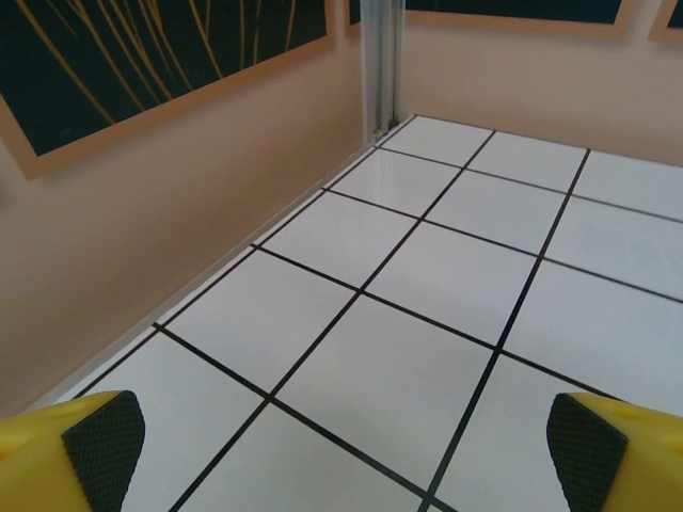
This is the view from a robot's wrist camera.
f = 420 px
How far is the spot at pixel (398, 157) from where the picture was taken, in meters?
0.455 meters

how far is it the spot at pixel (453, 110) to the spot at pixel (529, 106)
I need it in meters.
0.089 meters

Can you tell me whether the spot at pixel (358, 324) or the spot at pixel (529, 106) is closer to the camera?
The spot at pixel (358, 324)

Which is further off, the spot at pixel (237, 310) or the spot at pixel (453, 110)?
The spot at pixel (453, 110)

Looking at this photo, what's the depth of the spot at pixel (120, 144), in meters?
0.290 meters

